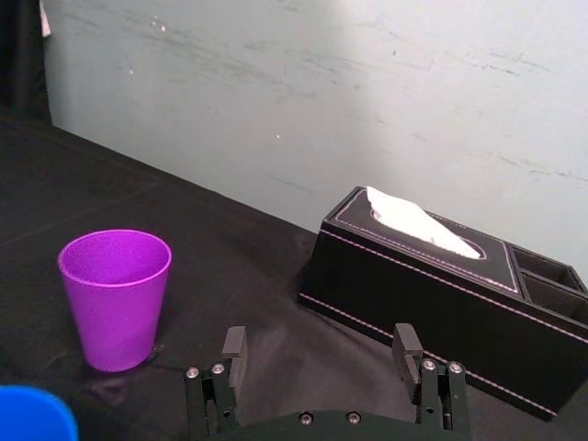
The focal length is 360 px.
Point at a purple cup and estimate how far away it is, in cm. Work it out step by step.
Location: (115, 270)
Edges: (106, 230), (144, 359)
Size in pixels = √((144 - 106)² + (359 - 230)²) = 134 px
Actual size ≈ 9.4 cm
Depth = focal length · actual size / size in pixels = 360 · 9.4 / 134 = 25.3 cm
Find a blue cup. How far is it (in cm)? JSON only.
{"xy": [33, 415], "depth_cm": 14.1}
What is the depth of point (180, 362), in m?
0.264
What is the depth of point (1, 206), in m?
0.378
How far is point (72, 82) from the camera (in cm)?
90.8
